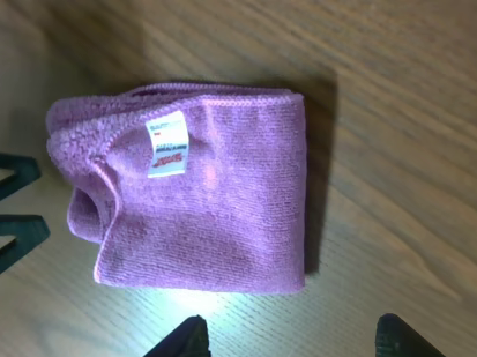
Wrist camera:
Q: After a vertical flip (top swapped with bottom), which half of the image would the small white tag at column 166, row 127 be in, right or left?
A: left
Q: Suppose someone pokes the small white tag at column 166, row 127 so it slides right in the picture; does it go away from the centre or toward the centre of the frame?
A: toward the centre
